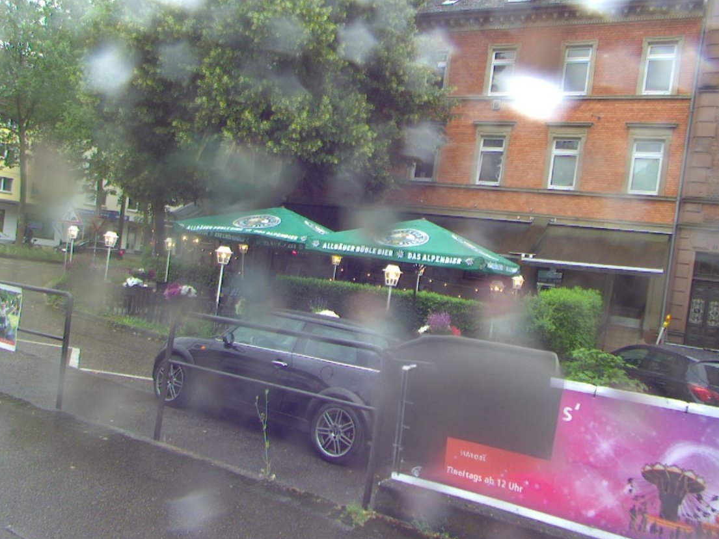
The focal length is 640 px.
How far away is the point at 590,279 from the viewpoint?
24.0 meters

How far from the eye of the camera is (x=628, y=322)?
24098mm

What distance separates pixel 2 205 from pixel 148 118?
42.8 m

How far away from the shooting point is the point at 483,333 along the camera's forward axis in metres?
18.4

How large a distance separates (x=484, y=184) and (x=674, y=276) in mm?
7572

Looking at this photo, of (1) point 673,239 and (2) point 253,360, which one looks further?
(1) point 673,239

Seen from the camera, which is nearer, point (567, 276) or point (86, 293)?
point (86, 293)

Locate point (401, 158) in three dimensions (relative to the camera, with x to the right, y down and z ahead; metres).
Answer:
(1.56, -4.08, 24.82)

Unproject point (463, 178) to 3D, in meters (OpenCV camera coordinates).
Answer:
(4.17, -3.53, 26.26)

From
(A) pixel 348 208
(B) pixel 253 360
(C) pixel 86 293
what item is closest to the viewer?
(B) pixel 253 360

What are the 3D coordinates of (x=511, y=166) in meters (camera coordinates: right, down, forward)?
(5.90, -3.87, 25.48)

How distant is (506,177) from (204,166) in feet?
40.4

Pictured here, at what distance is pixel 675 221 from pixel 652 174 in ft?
6.18

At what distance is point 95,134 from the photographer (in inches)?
963

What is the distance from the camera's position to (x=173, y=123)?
2007 cm

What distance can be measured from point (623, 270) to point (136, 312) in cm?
1486

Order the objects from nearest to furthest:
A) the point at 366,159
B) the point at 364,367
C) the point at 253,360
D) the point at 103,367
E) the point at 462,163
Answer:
the point at 364,367, the point at 253,360, the point at 103,367, the point at 366,159, the point at 462,163

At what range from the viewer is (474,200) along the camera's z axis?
2602 cm

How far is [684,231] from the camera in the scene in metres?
22.6

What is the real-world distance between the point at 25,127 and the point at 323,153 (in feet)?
91.9

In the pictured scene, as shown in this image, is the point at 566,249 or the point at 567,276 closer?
the point at 566,249

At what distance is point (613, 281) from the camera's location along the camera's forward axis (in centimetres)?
2408

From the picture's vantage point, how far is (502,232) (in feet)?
80.6
